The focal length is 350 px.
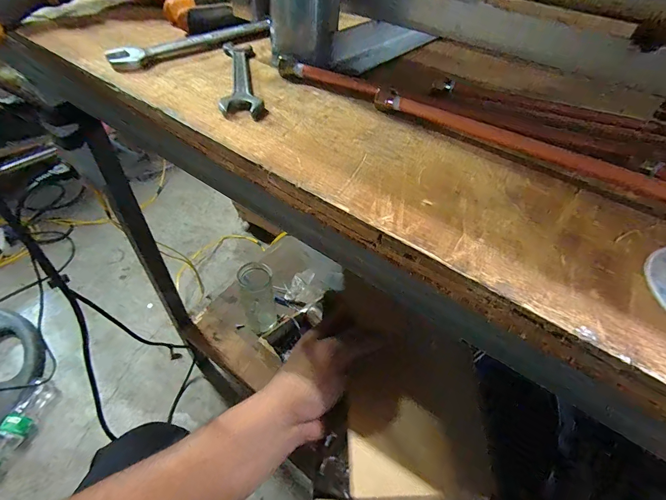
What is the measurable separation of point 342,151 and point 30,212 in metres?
1.438

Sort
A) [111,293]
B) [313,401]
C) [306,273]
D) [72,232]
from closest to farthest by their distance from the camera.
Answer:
[313,401]
[306,273]
[111,293]
[72,232]

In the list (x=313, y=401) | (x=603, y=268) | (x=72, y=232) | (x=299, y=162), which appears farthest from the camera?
(x=72, y=232)

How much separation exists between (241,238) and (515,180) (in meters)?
1.158

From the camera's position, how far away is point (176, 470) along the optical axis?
0.264 metres

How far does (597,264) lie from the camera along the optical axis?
15.0 centimetres

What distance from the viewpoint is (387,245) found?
16.1 centimetres

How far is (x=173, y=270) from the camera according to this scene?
1022mm

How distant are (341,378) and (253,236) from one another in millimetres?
1060

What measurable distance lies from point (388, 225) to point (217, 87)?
0.178 meters

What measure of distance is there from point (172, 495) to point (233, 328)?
526 millimetres

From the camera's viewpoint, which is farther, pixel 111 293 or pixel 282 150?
pixel 111 293

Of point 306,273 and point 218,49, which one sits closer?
point 218,49

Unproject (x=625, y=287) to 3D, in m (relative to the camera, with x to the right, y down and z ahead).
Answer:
(0.120, 0.015, 0.141)

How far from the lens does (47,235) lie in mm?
1165

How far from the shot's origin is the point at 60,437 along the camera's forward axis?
789mm

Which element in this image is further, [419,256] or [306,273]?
[306,273]

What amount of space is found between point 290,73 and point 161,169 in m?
1.398

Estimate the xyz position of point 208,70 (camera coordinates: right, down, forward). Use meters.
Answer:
(-0.097, -0.140, 0.269)

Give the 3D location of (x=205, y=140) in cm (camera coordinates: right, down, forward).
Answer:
(-7.8, -6.7, 21.0)

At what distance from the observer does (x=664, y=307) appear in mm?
135

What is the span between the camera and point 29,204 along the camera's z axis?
1.183m

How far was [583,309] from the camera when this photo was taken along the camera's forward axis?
5.22 inches
